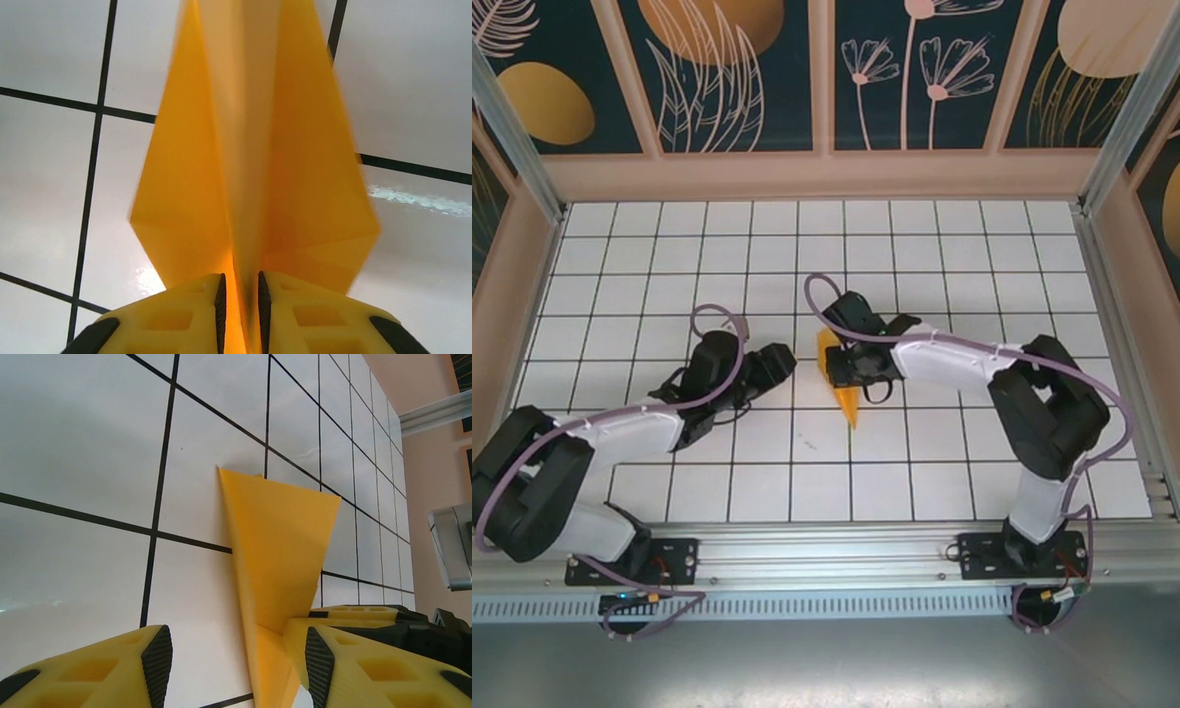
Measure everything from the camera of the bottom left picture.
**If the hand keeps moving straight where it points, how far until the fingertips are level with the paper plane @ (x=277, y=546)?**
3.9 inches

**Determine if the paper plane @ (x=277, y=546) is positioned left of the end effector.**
No

